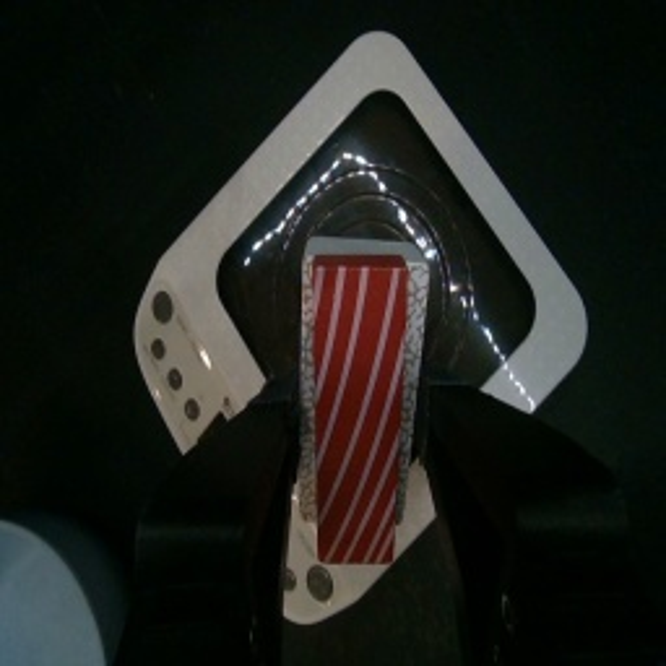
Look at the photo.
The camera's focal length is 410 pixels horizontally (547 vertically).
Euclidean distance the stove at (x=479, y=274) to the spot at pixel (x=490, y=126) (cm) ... 6
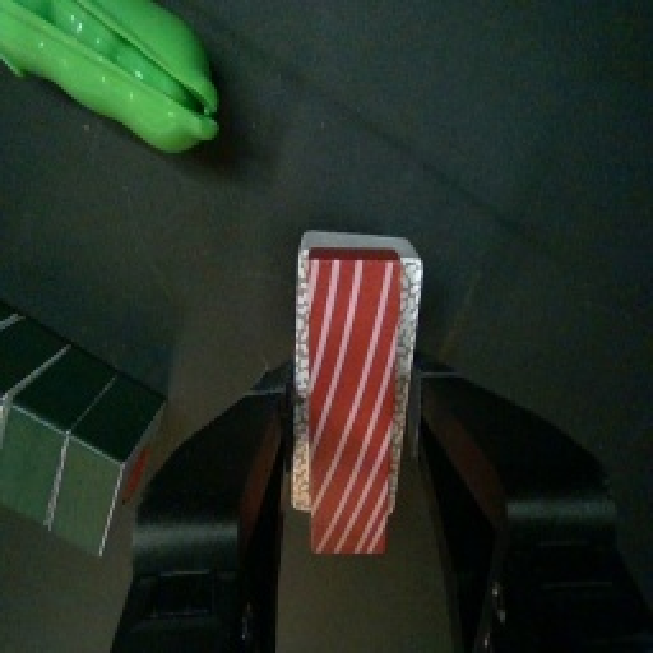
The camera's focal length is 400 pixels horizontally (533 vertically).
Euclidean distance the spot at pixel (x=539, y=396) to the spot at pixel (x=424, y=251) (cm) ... 7
